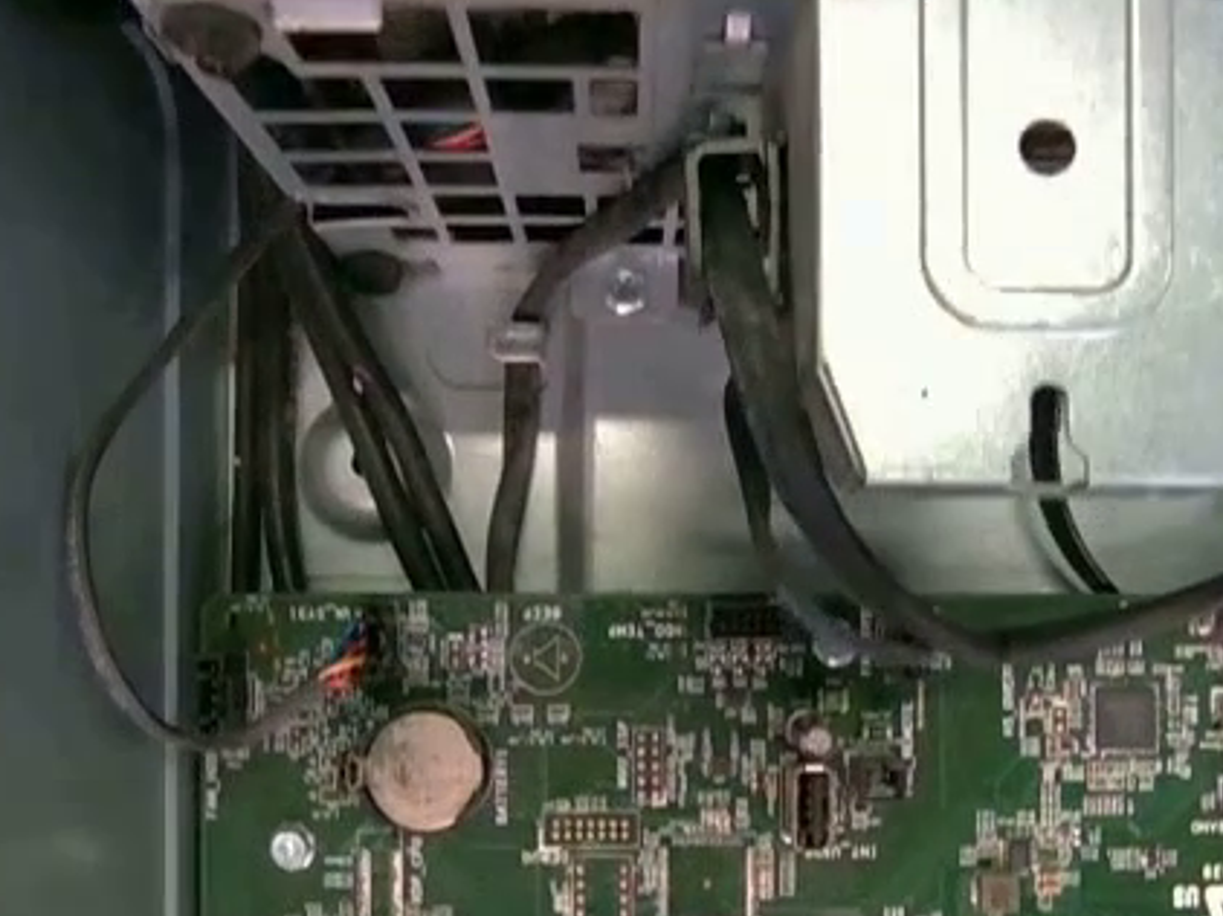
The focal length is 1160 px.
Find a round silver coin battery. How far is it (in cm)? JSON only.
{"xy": [424, 769], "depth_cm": 19.4}
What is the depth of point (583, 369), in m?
0.215
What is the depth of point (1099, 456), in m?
0.120
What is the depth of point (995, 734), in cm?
20.2
